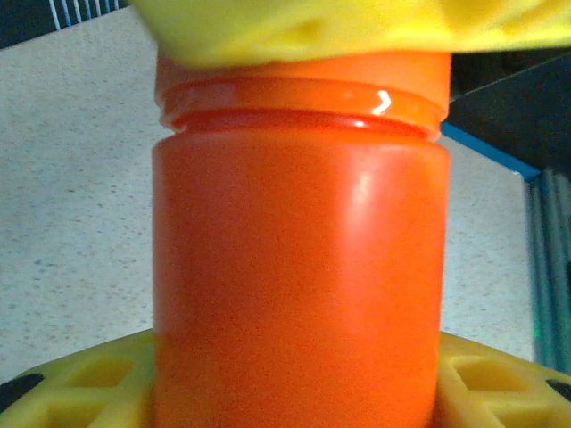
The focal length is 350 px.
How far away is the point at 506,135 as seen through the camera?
59.4 cm

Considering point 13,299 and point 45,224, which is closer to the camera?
point 13,299

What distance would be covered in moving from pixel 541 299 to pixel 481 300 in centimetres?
10.1

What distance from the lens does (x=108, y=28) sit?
1.674 ft

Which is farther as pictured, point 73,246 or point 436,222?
point 73,246

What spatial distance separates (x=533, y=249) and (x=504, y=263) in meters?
0.080

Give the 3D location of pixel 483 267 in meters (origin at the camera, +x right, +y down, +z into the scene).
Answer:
(0.238, 0.064, 0.414)

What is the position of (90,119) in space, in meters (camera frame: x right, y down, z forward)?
(-0.221, -0.106, 0.391)

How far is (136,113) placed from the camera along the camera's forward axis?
1.368 feet

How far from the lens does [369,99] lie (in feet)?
0.157

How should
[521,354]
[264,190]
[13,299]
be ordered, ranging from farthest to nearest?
1. [521,354]
2. [13,299]
3. [264,190]

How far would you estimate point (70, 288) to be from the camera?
0.276 metres

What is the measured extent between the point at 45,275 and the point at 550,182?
0.715 metres

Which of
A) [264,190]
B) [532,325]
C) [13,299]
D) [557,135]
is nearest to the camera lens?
[264,190]

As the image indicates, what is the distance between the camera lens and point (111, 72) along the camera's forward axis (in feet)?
1.481

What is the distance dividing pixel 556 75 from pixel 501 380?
623 millimetres

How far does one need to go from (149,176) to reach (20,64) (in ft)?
0.758

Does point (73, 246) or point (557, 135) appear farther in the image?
point (557, 135)

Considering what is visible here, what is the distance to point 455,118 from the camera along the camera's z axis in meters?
0.613

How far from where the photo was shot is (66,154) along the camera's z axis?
13.92 inches

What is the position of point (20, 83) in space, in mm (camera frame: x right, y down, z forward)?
(-305, -150, 396)

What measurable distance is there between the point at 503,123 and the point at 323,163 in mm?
666

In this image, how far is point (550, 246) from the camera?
48.0cm
